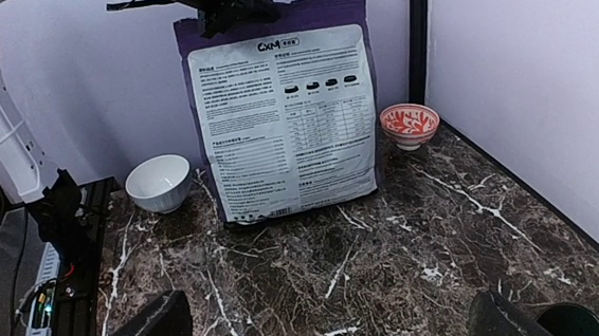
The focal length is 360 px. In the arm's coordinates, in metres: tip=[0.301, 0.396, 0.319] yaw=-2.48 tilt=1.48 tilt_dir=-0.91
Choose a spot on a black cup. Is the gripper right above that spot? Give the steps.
Black cup: at (569, 322)
Spot straight below the gripper: below the image
Error right in the image ~ 0.241 m
Error up in the image ~ 0.090 m
Image right, in the arm's axes = (cos(yaw), sin(yaw)) = (cos(-2.48), sin(-2.48)) = (-0.789, -0.614)
Image up, in the arm's axes = (-sin(yaw), cos(yaw)) = (0.614, -0.789)
Move = error right * image right + error up * image up = 0.241 * (-0.789, -0.614) + 0.090 * (0.614, -0.789) = (-0.135, -0.219) m
Target = tip + move = (0.301, 0.396) + (-0.135, -0.219) = (0.166, 0.177) m
Length of the move = sqrt((-0.135)**2 + (-0.219)**2) = 0.257 m
Lined up (within 0.02 m)? 0.257 >= 0.02, so no
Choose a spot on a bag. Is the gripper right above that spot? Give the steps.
Bag: at (283, 90)
Spot straight below the gripper: below the image
Error right in the image ~ -0.064 m
Error up in the image ~ 0.372 m
Image right, in the arm's axes = (cos(yaw), sin(yaw)) = (cos(-2.48), sin(-2.48)) = (-0.789, -0.614)
Image up, in the arm's axes = (-sin(yaw), cos(yaw)) = (0.614, -0.789)
Move = error right * image right + error up * image up = -0.064 * (-0.789, -0.614) + 0.372 * (0.614, -0.789) = (0.279, -0.254) m
Target = tip + move = (0.301, 0.396) + (0.279, -0.254) = (0.580, 0.142) m
Length of the move = sqrt(0.279**2 + (-0.254)**2) = 0.377 m
Lined up (within 0.02 m)? 0.377 >= 0.02, so no
